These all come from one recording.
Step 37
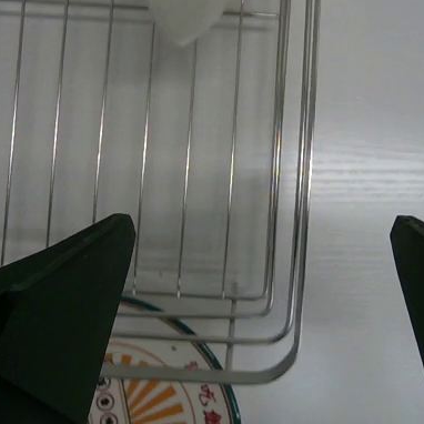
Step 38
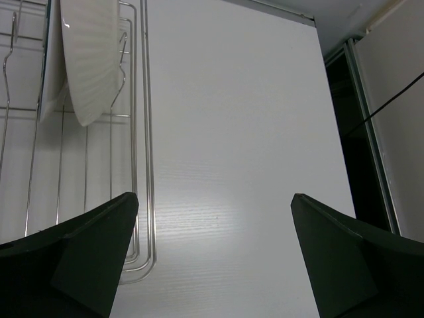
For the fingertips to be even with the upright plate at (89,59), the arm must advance 14 cm.
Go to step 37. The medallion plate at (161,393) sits 22 cm from the gripper's fingertips.
